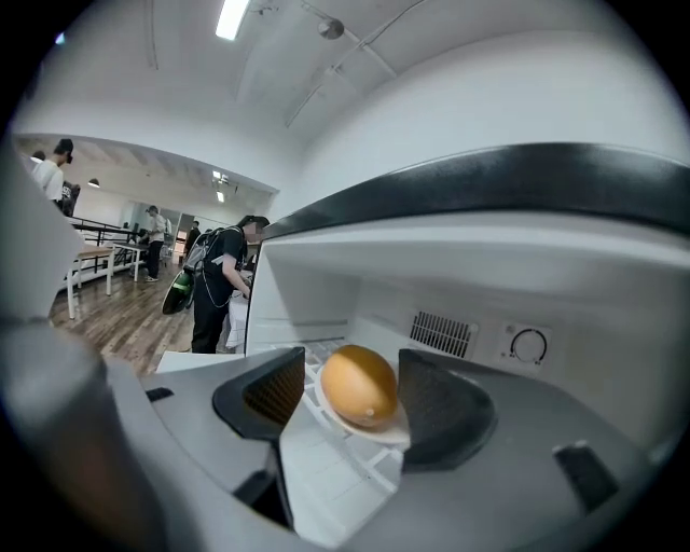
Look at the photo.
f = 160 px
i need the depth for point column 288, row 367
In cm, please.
7.2 cm
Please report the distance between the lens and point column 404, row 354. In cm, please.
8.9 cm
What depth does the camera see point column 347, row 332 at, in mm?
330 mm
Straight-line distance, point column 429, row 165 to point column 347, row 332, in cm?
32.8 cm
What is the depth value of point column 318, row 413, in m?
0.124 m
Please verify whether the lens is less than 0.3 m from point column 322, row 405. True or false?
true
